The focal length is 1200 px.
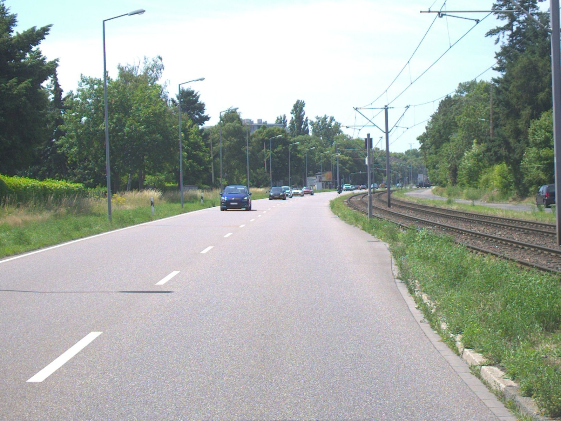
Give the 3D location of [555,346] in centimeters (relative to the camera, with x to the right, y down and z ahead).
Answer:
(236, 116, 1031)

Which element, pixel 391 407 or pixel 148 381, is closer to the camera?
pixel 391 407

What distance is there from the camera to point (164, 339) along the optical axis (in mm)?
12082

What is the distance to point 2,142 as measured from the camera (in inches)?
2337

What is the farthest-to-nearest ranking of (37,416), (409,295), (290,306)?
1. (409,295)
2. (290,306)
3. (37,416)

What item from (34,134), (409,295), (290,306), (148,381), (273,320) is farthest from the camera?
(34,134)

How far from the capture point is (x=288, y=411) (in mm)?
8382

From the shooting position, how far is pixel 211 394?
8.98 m

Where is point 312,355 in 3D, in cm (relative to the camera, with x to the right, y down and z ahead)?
(29, 132, 1097)

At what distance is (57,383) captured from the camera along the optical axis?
9.42 metres

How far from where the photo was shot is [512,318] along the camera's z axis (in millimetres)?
10721

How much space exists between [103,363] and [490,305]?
497cm

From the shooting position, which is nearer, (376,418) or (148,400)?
(376,418)

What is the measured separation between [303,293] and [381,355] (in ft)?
20.8

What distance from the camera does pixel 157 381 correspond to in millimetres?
9583

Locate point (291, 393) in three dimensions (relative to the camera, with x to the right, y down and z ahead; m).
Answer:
(0.08, 1.37, 9.09)

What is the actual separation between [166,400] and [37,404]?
3.05 feet

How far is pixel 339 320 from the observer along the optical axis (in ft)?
45.3

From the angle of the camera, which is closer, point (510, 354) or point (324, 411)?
point (324, 411)

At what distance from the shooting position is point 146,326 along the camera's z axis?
13204 mm

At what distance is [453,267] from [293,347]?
747cm

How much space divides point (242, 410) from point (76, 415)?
115cm

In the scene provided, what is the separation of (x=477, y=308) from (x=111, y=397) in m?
5.27
